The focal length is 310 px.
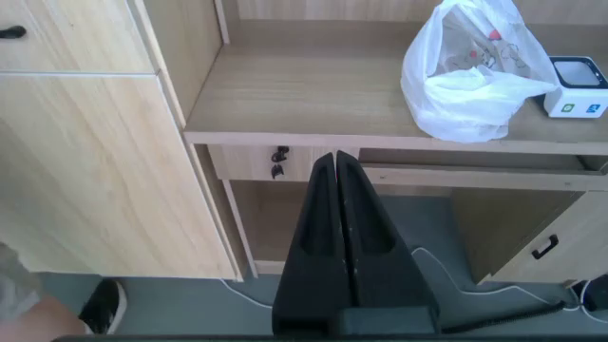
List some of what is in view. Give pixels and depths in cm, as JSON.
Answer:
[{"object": "white plastic shopping bag", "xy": [471, 70], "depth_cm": 48.1}, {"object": "white barcode scanner", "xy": [577, 87], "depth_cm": 54.4}]

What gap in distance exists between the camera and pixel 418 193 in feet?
4.12

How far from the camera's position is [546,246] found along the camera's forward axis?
82.1 cm

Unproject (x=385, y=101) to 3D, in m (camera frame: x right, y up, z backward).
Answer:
(0.154, 0.132, -0.592)

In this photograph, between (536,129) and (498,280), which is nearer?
(536,129)

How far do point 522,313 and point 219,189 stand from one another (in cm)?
101.2

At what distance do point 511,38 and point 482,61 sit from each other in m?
0.06

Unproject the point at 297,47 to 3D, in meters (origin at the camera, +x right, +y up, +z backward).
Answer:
(-0.010, 0.283, -0.718)

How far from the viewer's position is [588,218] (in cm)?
73.3

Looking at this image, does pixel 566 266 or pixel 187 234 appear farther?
pixel 566 266

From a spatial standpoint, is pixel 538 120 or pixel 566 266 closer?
pixel 538 120

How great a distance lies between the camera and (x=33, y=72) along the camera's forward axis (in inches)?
17.94

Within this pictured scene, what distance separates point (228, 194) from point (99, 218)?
322mm

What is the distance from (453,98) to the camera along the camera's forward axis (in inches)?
18.40

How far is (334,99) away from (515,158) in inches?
14.61

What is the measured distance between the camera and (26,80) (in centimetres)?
46.5

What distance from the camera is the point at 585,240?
0.80 metres

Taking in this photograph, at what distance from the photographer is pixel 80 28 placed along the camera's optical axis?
0.41 metres
